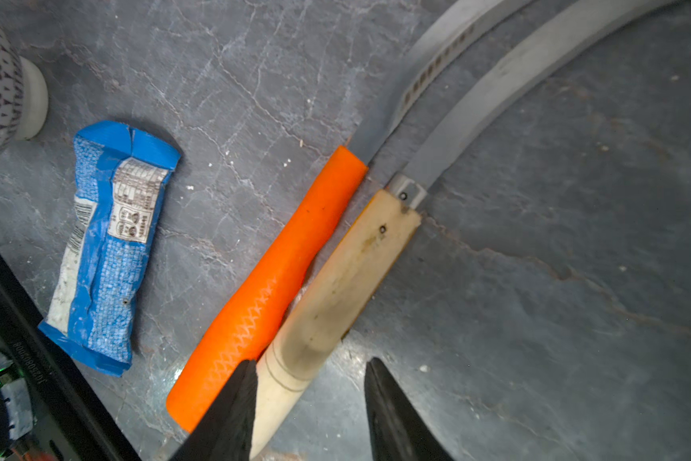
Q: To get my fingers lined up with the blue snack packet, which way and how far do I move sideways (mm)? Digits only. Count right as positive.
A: -107
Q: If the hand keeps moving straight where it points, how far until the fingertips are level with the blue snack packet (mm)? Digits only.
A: 57
